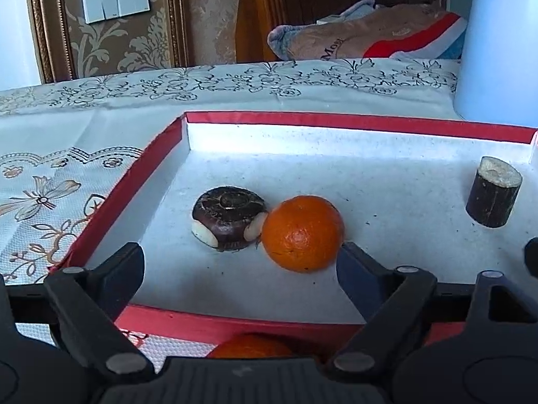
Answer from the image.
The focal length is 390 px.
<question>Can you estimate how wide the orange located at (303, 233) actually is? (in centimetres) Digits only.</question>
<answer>4.3</answer>
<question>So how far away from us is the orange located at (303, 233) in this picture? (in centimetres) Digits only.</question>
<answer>18.8</answer>
